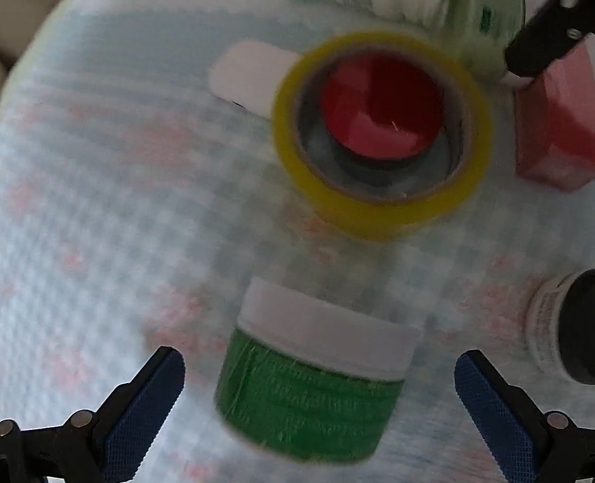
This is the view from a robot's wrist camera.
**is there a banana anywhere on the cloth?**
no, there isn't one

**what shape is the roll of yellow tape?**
a round ring

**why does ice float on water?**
ice floats because water expands as it freezes, making it less dense than liquid water.

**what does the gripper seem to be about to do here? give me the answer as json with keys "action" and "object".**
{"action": "pick up", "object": "green jar with a white lid"}

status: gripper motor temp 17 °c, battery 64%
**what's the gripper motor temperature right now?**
the gripper motor is at 17 °c.

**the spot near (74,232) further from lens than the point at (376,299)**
yep

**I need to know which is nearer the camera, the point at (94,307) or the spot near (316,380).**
the spot near (316,380)

